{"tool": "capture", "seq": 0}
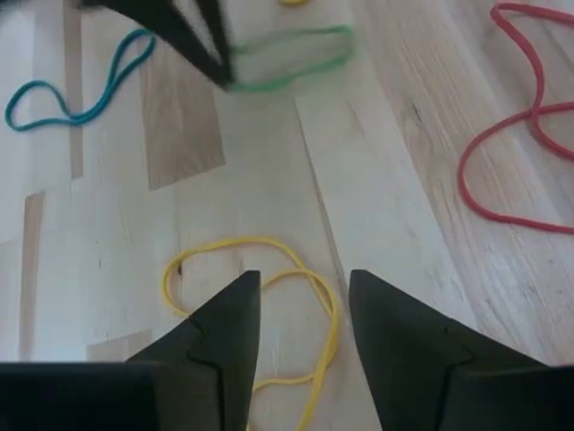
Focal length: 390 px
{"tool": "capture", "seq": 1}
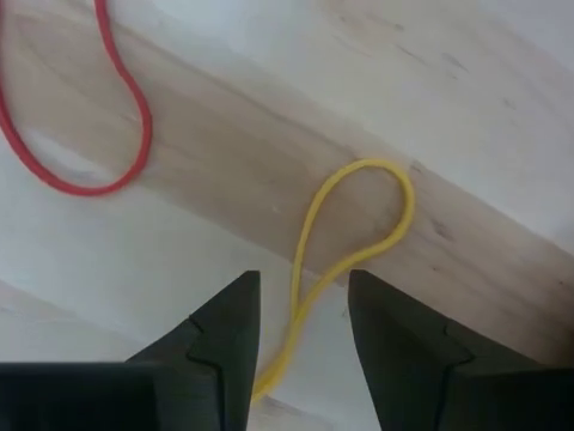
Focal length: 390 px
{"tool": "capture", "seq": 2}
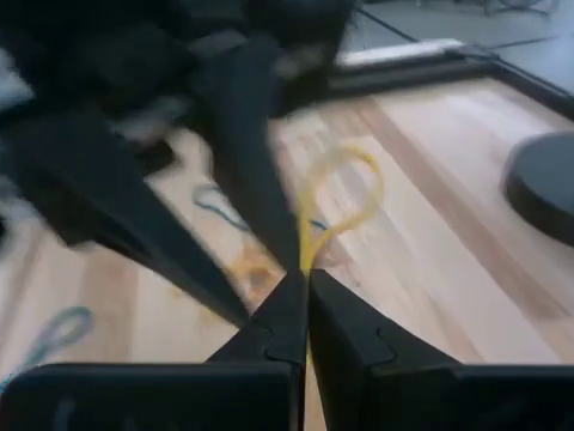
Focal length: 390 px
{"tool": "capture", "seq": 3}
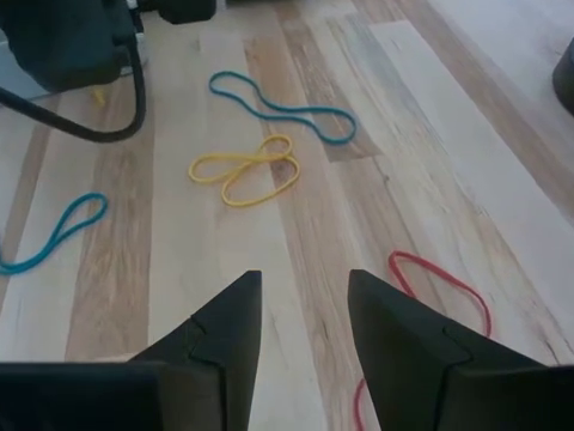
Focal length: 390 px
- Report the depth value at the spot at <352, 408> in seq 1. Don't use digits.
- Thirteen centimetres.
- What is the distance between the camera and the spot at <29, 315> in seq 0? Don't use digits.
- Twenty centimetres.
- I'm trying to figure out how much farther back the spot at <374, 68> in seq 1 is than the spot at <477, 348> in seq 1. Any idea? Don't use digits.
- Four centimetres.
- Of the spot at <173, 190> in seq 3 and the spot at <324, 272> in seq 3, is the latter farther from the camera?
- No.
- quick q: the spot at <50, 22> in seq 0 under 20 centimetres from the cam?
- No.
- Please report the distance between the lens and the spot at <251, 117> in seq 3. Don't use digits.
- Thirty-two centimetres.
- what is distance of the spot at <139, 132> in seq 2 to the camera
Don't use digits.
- Thirteen centimetres.
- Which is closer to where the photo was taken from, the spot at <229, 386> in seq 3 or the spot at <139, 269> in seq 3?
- The spot at <229, 386> in seq 3.
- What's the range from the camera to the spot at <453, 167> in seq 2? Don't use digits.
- Forty centimetres.
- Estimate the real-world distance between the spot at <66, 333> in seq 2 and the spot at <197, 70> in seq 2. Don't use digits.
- Twenty-three centimetres.
